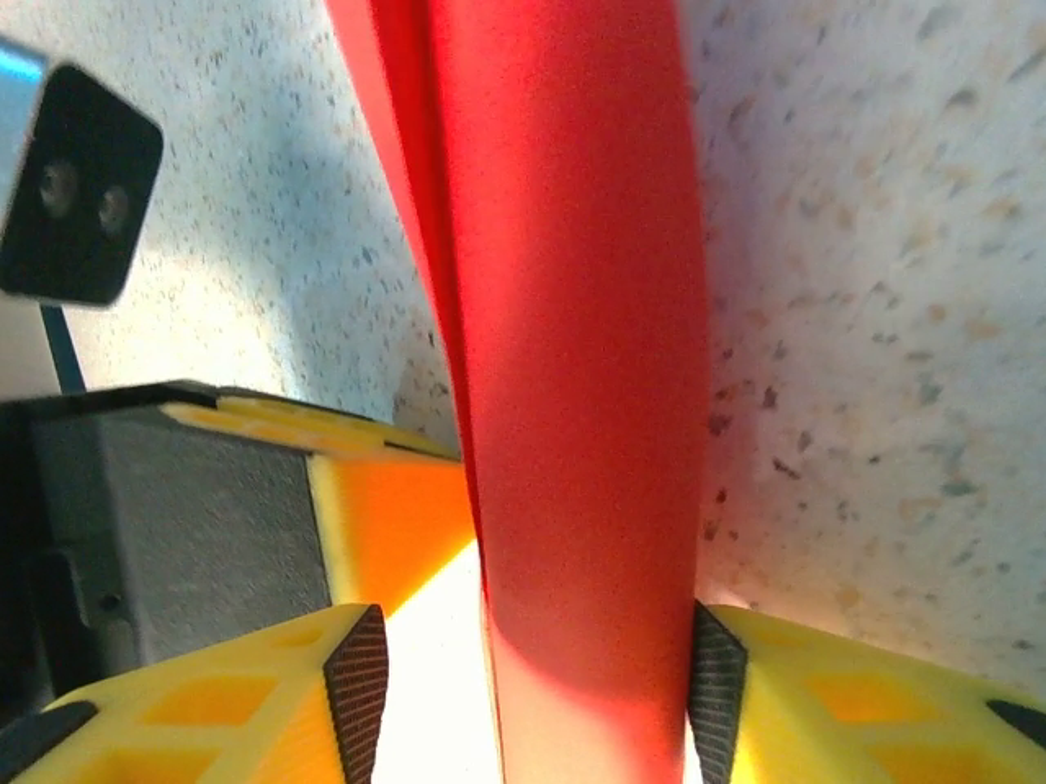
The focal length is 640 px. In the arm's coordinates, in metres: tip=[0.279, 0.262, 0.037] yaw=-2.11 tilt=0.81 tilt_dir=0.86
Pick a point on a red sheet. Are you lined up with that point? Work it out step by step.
Red sheet: pixel (528, 118)
Spot straight below the gripper: (534, 636)
Gap right in the image ~ -0.001 m
Gap up in the image ~ 0.069 m
Image right, in the arm's axes = (cos(yaw), sin(yaw)) = (cos(-2.11), sin(-2.11)) = (-0.513, -0.858)
Image up, in the arm's axes = (-sin(yaw), cos(yaw)) = (0.858, -0.513)
Move = gap right * image right + gap up * image up = -0.001 * (-0.513, -0.858) + 0.069 * (0.858, -0.513) = (0.060, -0.035) m
Target = tip + move = (0.279, 0.262) + (0.060, -0.035) = (0.339, 0.227) m
Length of the move = sqrt(0.060**2 + (-0.035)**2) = 0.069 m
Lined up (within 0.02 m)? 0.069 >= 0.02, so no
